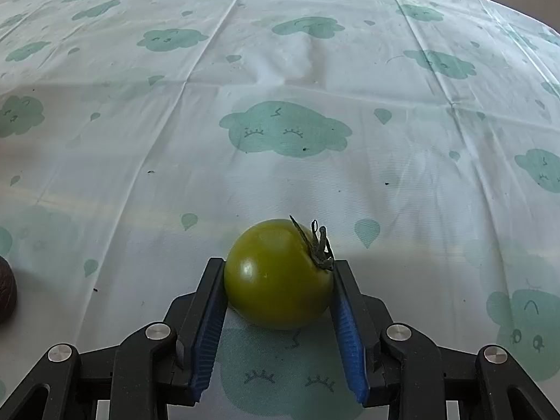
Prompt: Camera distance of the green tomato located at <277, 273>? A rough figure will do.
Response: approximately 0.10 metres

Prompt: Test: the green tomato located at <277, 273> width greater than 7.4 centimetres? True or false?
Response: false

